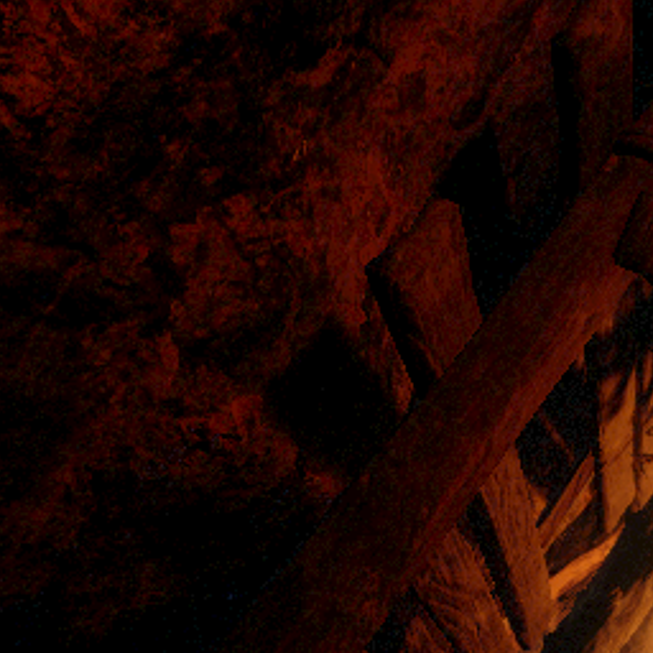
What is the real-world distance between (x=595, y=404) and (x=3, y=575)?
7.02 feet

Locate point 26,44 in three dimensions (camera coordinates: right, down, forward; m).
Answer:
(-0.46, -0.42, 1.47)

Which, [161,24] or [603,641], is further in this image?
[603,641]

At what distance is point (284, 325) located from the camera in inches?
84.0

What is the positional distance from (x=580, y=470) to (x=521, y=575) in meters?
0.58

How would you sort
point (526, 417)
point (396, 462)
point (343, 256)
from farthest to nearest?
point (343, 256) → point (526, 417) → point (396, 462)

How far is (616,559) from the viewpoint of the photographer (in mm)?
4062

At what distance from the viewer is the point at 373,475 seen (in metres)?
1.90

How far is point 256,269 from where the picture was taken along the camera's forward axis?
6.68 ft

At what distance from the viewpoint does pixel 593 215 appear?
2165 millimetres

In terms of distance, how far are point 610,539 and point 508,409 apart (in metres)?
2.96

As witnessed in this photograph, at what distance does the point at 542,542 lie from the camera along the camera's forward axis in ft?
11.1

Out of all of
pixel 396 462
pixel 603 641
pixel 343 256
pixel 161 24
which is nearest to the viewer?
pixel 161 24

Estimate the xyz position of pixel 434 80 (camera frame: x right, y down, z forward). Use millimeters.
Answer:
(298, -612, 2336)

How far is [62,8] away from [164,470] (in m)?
1.00

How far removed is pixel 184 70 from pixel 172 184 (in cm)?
23

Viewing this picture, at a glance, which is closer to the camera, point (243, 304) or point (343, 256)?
point (243, 304)

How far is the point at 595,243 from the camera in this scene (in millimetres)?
2114

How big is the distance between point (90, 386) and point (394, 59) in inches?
43.6

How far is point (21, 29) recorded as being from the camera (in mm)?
1449

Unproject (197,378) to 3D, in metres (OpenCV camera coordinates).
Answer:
(-0.30, 0.14, 1.99)

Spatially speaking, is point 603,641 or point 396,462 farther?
point 603,641

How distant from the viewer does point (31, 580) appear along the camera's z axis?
1.93m
